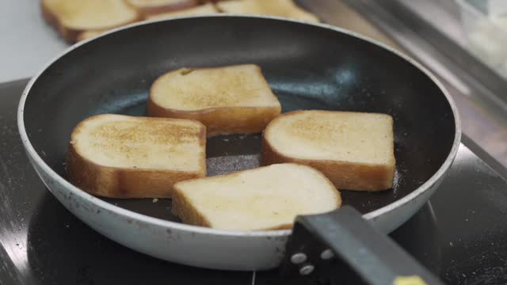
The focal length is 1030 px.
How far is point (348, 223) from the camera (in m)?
0.526
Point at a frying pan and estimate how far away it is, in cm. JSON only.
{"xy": [291, 78], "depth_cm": 81.3}
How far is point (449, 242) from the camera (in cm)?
64.2
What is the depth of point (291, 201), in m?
0.617
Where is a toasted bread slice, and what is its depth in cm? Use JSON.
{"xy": [255, 198], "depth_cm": 62.0}
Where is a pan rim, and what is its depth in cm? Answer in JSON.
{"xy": [232, 232], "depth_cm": 55.3}
